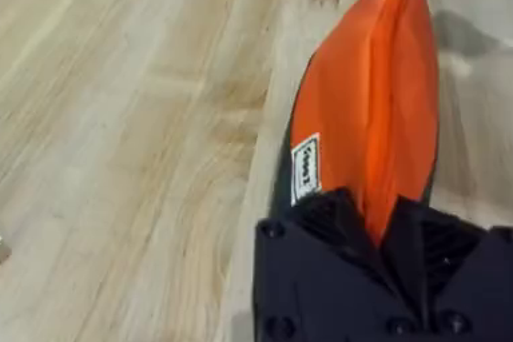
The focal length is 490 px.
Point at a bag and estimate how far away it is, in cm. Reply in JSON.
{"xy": [374, 94], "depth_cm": 19.3}
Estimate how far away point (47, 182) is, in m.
0.292
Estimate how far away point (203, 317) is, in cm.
24.1
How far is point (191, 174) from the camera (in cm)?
30.0
